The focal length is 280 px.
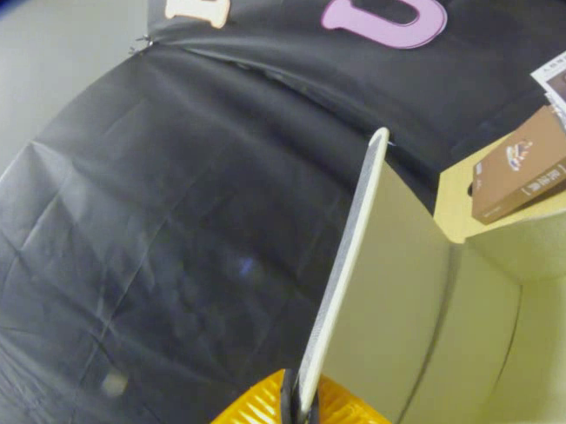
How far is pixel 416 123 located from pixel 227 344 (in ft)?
3.123

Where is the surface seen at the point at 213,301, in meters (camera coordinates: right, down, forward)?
(-0.186, 0.260, 0.696)

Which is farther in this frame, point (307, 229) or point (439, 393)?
point (307, 229)

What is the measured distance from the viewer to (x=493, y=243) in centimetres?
26.8

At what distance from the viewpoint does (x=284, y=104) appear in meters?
0.910

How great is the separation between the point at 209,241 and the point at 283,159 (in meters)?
0.346

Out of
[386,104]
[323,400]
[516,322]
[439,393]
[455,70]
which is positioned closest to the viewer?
[323,400]

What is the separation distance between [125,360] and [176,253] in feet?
1.280

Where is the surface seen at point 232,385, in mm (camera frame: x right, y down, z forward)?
(-145, 518, 617)

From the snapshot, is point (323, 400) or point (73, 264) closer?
point (323, 400)

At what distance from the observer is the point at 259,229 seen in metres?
0.773

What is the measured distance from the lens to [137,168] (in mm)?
803

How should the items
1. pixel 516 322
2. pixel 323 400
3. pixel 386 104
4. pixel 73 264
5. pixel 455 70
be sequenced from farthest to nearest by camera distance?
pixel 386 104 → pixel 73 264 → pixel 455 70 → pixel 516 322 → pixel 323 400

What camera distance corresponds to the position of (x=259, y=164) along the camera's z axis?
0.835m

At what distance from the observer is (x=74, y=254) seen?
705mm

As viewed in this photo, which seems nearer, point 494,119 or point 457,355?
point 457,355

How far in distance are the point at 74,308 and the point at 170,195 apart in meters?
0.500

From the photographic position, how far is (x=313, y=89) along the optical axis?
90.2cm

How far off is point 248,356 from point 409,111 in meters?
0.963

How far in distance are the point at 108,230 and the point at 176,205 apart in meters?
0.233

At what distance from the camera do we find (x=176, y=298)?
69.0 centimetres

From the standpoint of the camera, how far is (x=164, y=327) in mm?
658

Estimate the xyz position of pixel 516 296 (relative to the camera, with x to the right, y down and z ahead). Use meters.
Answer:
(0.319, 0.115, 0.277)
